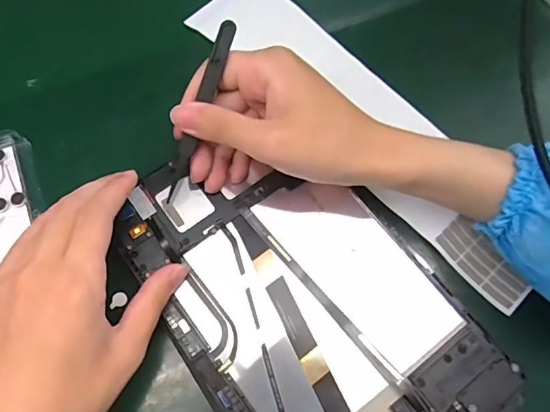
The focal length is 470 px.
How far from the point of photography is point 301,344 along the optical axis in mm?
276

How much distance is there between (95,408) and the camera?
222 millimetres

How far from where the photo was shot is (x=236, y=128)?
0.851 ft

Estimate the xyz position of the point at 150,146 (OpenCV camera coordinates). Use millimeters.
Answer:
(-86, -41, 316)

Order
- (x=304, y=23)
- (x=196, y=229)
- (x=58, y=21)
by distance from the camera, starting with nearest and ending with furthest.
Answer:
1. (x=196, y=229)
2. (x=304, y=23)
3. (x=58, y=21)

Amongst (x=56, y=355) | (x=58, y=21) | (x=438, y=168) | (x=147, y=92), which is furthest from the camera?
(x=58, y=21)

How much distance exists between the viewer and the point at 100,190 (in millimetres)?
250

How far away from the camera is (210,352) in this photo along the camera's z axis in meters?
0.268

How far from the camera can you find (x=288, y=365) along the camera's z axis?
272 mm

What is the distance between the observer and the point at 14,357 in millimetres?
207

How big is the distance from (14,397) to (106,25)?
630 millimetres

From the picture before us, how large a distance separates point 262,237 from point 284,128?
2.93 inches

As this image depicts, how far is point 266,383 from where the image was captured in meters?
0.268

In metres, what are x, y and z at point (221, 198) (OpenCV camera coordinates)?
(-0.036, -0.005, 0.305)

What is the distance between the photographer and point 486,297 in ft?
1.017

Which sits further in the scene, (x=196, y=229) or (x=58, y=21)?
(x=58, y=21)

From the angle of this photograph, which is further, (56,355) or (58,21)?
(58,21)

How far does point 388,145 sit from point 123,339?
0.590 feet

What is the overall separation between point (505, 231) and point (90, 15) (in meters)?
0.654

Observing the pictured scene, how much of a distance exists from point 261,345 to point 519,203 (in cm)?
16.5

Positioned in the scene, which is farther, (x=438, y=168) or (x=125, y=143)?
(x=125, y=143)

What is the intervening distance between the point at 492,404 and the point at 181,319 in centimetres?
18.2

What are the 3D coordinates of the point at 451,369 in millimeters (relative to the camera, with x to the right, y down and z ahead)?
(100, 94, 275)
